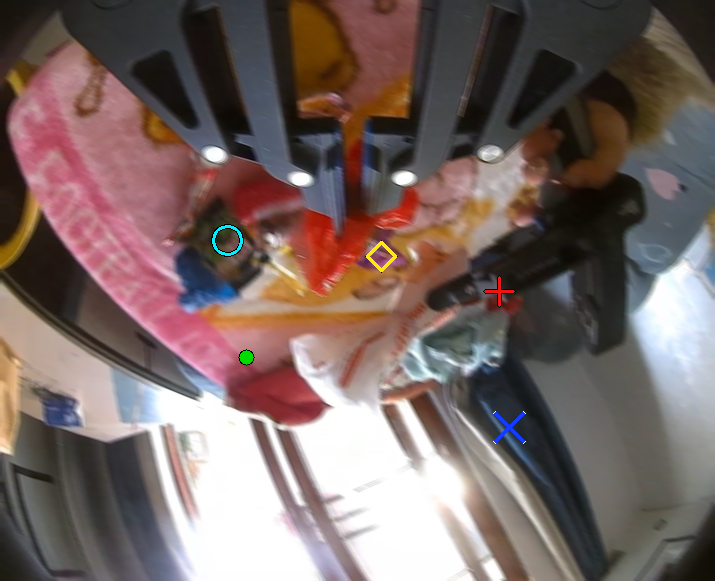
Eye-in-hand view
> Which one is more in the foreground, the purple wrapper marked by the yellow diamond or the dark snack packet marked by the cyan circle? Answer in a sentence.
Comparing how far the purple wrapper marked by the yellow diamond and the dark snack packet marked by the cyan circle are from the camera, the nearer is the dark snack packet.
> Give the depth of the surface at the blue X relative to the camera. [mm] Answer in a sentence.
In this image, the depth of the surface at the blue X is roughly 1039 mm.
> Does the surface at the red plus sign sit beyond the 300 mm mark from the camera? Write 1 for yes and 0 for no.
0
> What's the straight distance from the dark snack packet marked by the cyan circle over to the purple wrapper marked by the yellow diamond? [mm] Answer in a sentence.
The Euclidean distance from the dark snack packet marked by the cyan circle to the purple wrapper marked by the yellow diamond measures 175 mm.
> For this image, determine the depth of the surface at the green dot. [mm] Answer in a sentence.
Along the camera's viewing axis, the surface at the green dot is 424 mm out.
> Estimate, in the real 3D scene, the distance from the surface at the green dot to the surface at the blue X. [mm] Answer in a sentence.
The 3D distance between the surface at the green dot and the surface at the blue X comes to 1198 mm.
